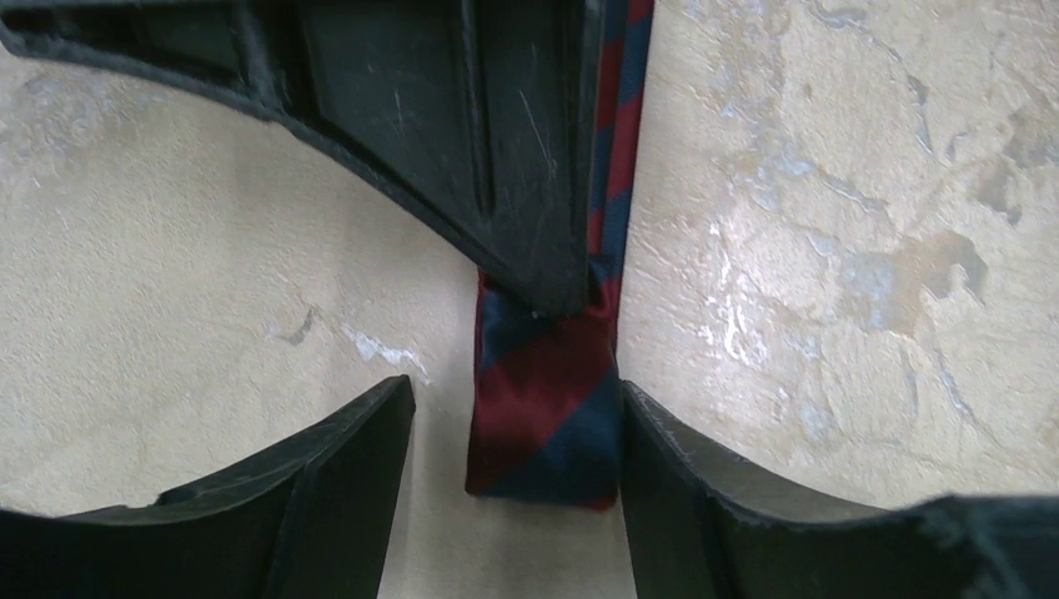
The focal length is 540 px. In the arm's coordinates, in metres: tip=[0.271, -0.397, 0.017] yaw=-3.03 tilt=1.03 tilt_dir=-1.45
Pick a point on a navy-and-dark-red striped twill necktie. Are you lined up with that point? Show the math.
Navy-and-dark-red striped twill necktie: pixel (546, 424)
Where the gripper would land, going straight down: (509, 390)
Offset right in the image ~ 0.010 m
Offset up in the image ~ -0.008 m
Image right, in the arm's axes = (cos(yaw), sin(yaw)) = (cos(-3.03), sin(-3.03)) = (-0.994, -0.111)
Image up, in the arm's axes = (-sin(yaw), cos(yaw)) = (0.111, -0.994)
Move = offset right * image right + offset up * image up = 0.010 * (-0.994, -0.111) + (-0.008) * (0.111, -0.994) = (-0.011, 0.007) m
New position = tip + move = (0.271, -0.397) + (-0.011, 0.007) = (0.260, -0.390) m
Length of the move = sqrt((-0.011)**2 + 0.007**2) = 0.013 m
Lined up (within 0.02 m)? 0.013 < 0.02, so yes
